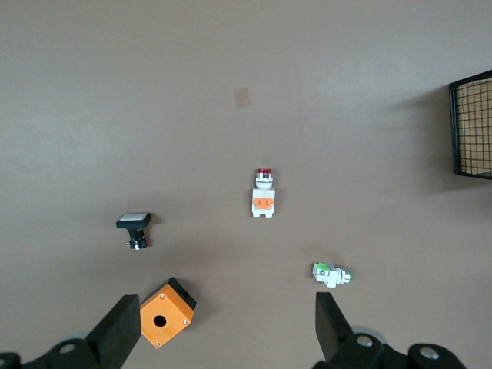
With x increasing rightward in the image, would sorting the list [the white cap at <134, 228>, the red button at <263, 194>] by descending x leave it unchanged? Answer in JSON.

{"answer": "no"}

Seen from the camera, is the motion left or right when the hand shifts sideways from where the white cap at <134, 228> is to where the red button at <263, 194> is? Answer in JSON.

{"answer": "right"}

